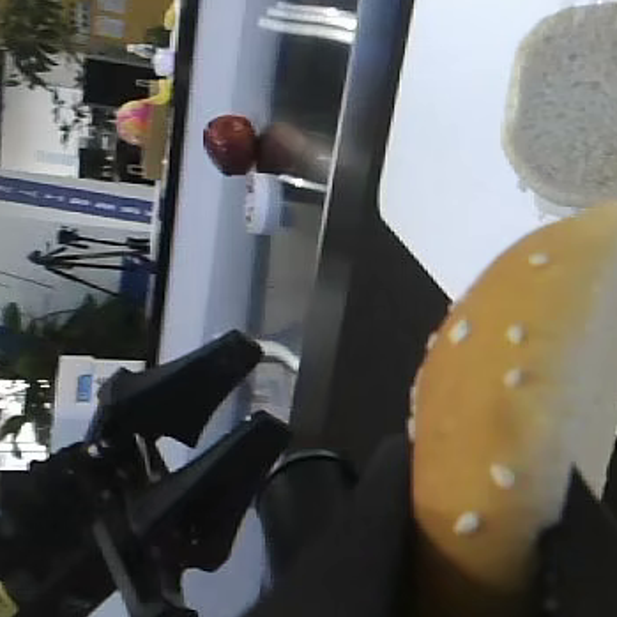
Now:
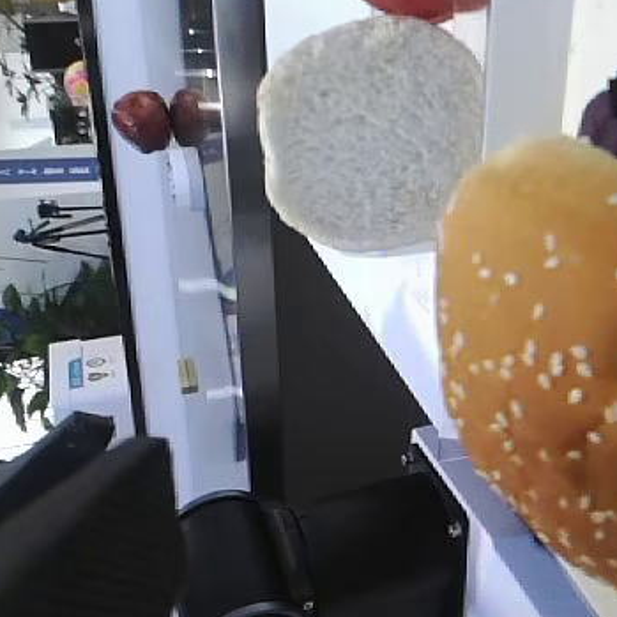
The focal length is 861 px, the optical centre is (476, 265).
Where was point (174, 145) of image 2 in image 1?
[256, 173]
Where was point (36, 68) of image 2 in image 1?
[87, 101]
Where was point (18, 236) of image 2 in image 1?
[33, 256]
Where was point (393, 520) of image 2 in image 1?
hidden
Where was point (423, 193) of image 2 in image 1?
out of view
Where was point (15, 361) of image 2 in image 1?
out of view
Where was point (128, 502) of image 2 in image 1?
on the gripper
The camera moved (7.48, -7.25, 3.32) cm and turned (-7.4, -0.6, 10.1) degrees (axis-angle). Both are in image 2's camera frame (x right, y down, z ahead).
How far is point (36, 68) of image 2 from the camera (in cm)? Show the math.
In image 1: (87, 101)
Lens distortion: small
Corrected for the turn = (87, 101) rotated by (7.4, 0.6, -10.1) degrees = (54, 57)
Disparity in x = 54 - 36 = 18 px
Pixels from centre = 54 - 476 = -422 px
Depth = (focal length * move right - pixels from centre * move ahead) / disparity = (861 * 7.48 - (-422) * 3.32) / 18 = (6440.28 - (-1401.04)) / 18 = 7841.32 / 18 = 435.6 cm
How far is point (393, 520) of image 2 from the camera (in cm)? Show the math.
In image 1: hidden, so can't triangulate
Depth: about 49.4 cm
